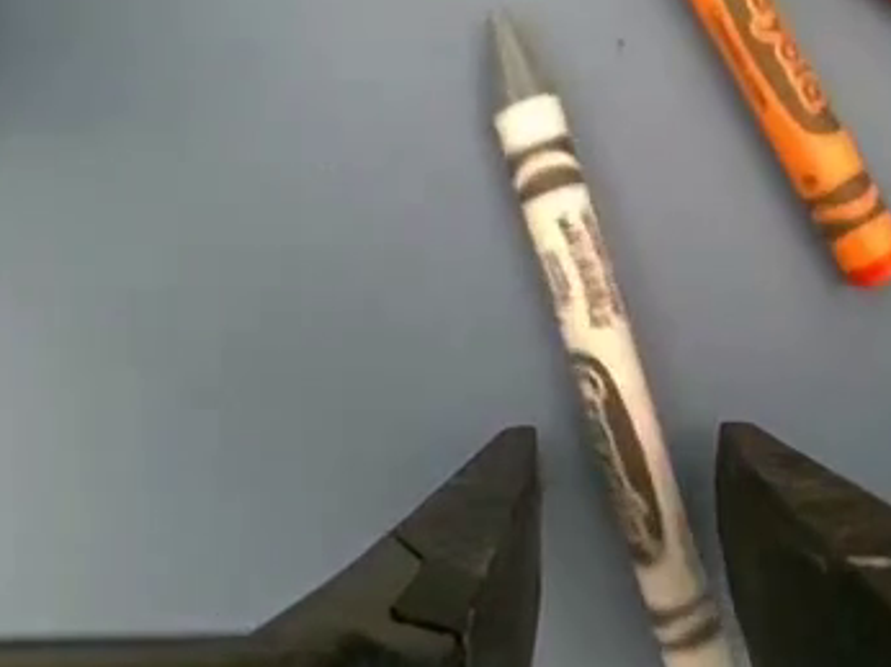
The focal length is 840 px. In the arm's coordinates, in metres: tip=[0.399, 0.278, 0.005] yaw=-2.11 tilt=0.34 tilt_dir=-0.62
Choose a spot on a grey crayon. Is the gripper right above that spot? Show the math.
Grey crayon: pixel (603, 403)
Where the gripper would land: (625, 477)
Error right in the image ≈ -0.004 m
Error up in the image ≈ 0.010 m
Image right, in the arm's axes = (cos(yaw), sin(yaw)) = (cos(-2.11), sin(-2.11)) = (-0.513, -0.858)
Image up, in the arm's axes = (-sin(yaw), cos(yaw)) = (0.858, -0.513)
Move = error right * image right + error up * image up = -0.004 * (-0.513, -0.858) + 0.010 * (0.858, -0.513) = (0.011, -0.002) m
Target = tip + move = (0.399, 0.278) + (0.011, -0.002) = (0.410, 0.276) m
Distance to move = sqrt(0.011^2 + (-0.002)^2) = 0.011 m
Lined up (within 0.02 m)? 0.011 < 0.02, so yes
